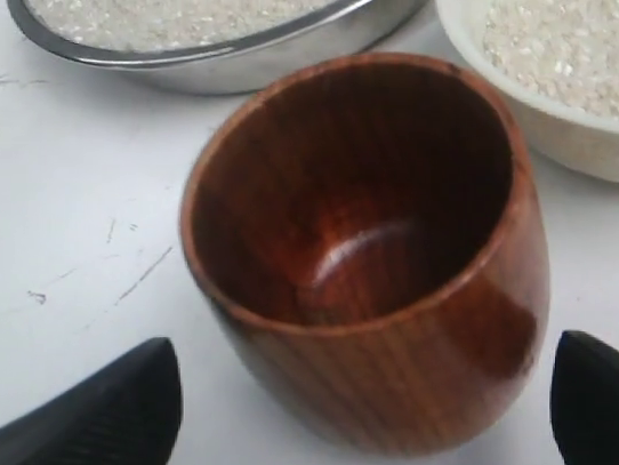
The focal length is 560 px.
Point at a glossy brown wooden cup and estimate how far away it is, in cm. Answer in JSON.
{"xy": [363, 239], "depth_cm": 15.5}
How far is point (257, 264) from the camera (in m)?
0.134
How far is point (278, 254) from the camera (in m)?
0.142
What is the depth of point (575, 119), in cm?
13.2
